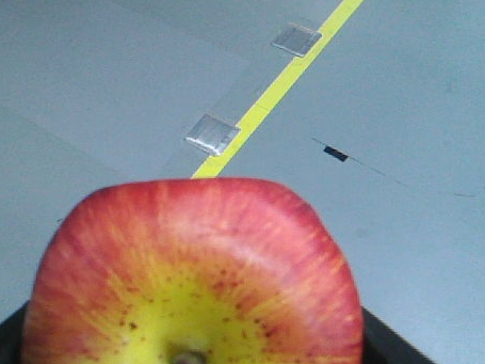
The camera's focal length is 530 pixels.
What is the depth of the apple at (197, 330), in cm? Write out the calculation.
Actual size: about 6.4 cm
Opposite edges: (23, 330), (362, 330)
Size in pixels = 362 - 23 = 339 px
Distance from the camera = focal length * actual size / size in pixels = 530 * 6.4 / 339 = 10.0 cm
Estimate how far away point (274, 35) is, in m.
1.66
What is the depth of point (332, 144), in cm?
141.2
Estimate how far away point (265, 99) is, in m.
1.52
